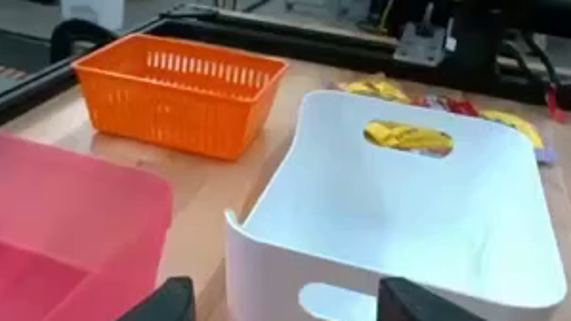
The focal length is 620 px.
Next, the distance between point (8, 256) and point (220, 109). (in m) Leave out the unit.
0.188
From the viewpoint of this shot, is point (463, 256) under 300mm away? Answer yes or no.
No
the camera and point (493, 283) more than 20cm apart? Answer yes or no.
Yes
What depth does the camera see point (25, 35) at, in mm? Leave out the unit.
3491
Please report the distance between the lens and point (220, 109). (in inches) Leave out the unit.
18.1
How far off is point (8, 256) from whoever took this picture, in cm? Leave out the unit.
33.9
